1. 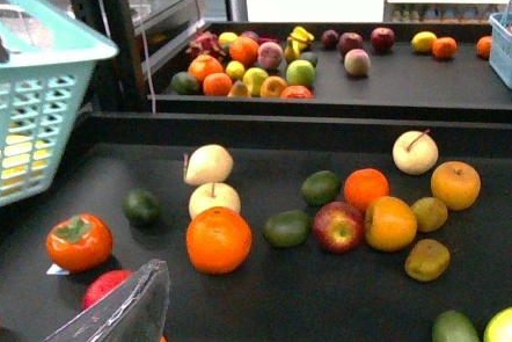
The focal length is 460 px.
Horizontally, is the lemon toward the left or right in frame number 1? right
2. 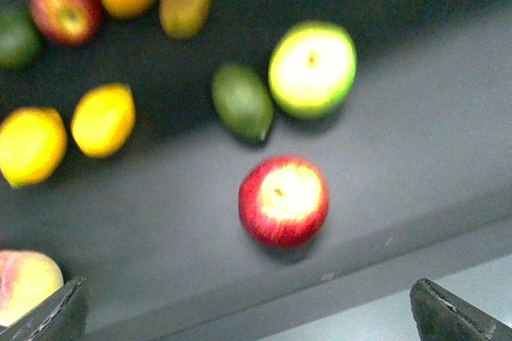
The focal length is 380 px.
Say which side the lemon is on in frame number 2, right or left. left
